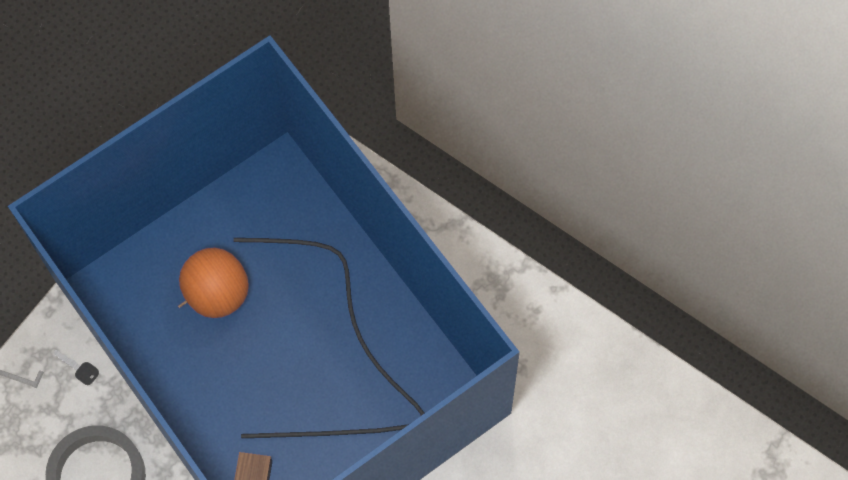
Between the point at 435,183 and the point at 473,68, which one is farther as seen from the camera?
the point at 435,183

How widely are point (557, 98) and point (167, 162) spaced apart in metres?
0.606

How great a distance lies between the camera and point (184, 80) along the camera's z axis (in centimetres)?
267.8

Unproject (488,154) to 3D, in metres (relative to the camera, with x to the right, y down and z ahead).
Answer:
(0.092, -0.122, 2.528)

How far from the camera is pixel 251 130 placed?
1.864m

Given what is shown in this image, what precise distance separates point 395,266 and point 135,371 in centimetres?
29.1

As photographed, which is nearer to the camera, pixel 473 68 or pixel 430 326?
pixel 430 326

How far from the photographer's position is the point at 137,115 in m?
2.659

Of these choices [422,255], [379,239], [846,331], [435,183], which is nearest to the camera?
[422,255]

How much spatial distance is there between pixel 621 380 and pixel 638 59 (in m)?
0.384

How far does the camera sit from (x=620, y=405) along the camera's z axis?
181.8 centimetres

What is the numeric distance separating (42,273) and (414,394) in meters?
0.934

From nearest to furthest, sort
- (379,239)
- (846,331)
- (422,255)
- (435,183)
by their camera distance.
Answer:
1. (422,255)
2. (379,239)
3. (846,331)
4. (435,183)

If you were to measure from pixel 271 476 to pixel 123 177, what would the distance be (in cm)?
33.6

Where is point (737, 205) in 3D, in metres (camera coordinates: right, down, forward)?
(0.378, -0.042, 2.136)

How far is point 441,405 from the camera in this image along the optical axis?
159.4 cm

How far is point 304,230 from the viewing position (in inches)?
74.26

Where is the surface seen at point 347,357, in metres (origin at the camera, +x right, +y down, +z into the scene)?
(-0.079, 0.122, 1.837)

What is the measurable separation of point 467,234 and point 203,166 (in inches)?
11.34

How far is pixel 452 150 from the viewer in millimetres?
2608

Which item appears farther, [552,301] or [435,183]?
[435,183]

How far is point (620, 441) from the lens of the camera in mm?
1805

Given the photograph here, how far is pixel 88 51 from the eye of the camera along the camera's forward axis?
2.697 metres
